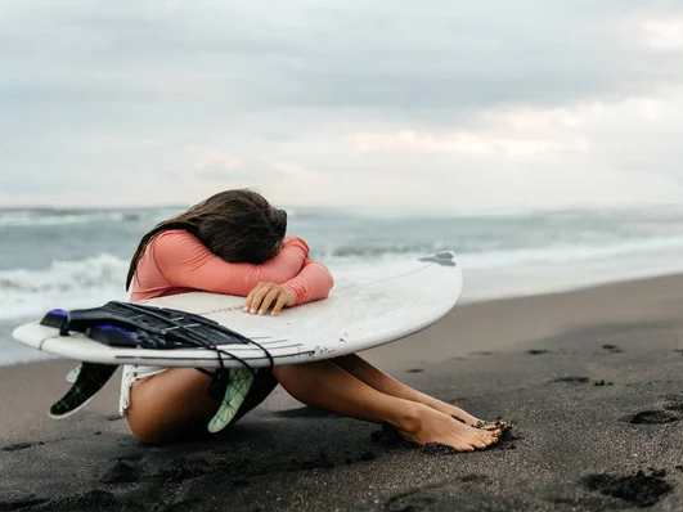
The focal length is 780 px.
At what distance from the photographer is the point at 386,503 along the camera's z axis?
218 cm

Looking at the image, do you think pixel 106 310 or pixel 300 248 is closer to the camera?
pixel 106 310

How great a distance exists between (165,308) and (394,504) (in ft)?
3.60

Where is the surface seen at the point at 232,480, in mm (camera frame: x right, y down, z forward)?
(-353, 725, 2536)

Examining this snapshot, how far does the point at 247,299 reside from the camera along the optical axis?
2.82 metres

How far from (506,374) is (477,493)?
204 cm

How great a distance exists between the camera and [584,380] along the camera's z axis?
379cm

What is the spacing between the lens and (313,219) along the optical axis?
1892 cm

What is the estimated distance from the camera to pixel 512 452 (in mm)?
2547

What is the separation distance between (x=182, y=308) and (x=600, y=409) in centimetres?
167

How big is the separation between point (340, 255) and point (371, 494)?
9.57m

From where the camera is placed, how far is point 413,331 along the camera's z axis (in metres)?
3.14

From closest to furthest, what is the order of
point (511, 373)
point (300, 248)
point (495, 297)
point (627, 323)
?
point (300, 248)
point (511, 373)
point (627, 323)
point (495, 297)

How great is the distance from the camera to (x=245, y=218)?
114 inches

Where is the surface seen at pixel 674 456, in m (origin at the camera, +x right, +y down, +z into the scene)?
(1.00, 0.60, 2.34)

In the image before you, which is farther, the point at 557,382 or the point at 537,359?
the point at 537,359

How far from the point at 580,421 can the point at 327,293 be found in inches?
43.1

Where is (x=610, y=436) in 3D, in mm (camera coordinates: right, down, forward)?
(911, 612, 2656)

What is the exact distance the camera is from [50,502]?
8.13 ft

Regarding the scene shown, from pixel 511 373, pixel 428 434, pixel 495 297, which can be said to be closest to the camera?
pixel 428 434

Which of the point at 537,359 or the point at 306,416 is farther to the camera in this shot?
the point at 537,359

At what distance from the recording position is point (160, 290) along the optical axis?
2978 mm

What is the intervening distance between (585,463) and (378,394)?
710mm
